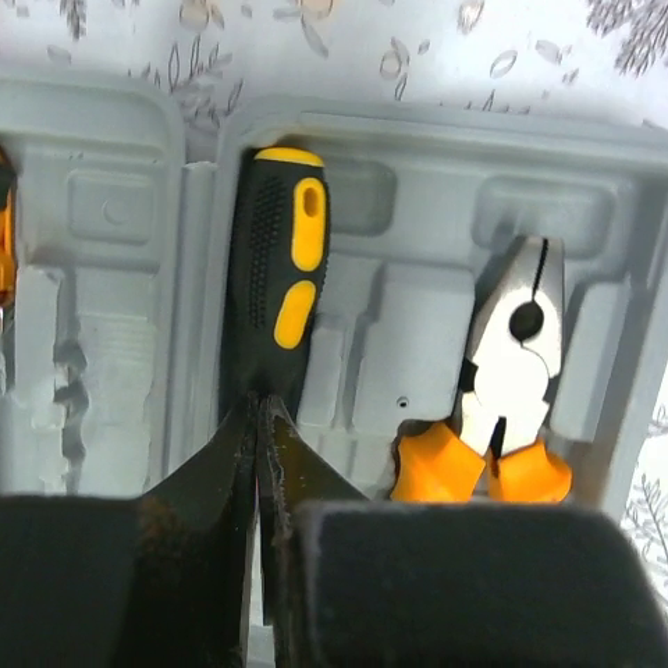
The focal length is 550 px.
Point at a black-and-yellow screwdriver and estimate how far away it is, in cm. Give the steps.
Location: (281, 209)
Edges: (264, 394), (289, 148)
Size in the image = √((289 − 264)² + (394 − 148)²) = 247 px
Actual size ≈ 6.0 cm
Depth = focal length × actual size ÷ size in the image = 550 × 6.0 ÷ 247 = 13.4 cm
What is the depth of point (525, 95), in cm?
14.1
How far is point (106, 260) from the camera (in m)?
0.151
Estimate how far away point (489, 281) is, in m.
0.138
